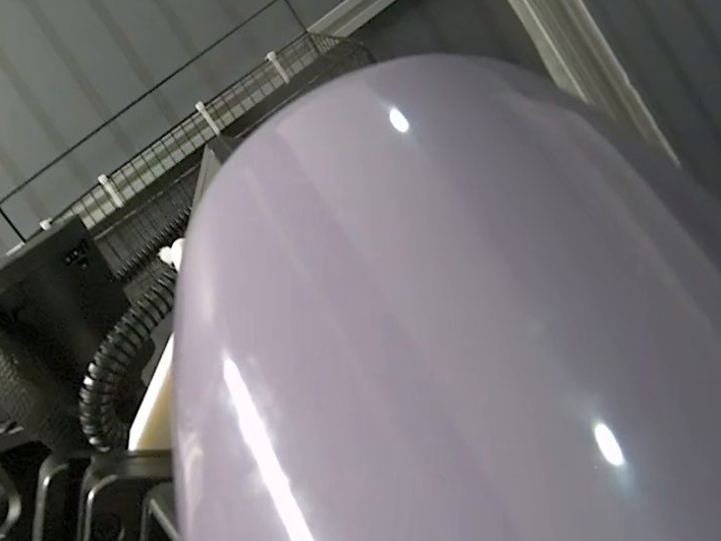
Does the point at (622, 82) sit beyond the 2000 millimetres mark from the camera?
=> No
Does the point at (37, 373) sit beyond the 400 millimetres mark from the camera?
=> No
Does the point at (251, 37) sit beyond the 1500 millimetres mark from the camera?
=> No
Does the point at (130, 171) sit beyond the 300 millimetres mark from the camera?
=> Yes
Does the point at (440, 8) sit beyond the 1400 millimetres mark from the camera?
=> No
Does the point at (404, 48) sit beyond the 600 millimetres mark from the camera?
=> Yes
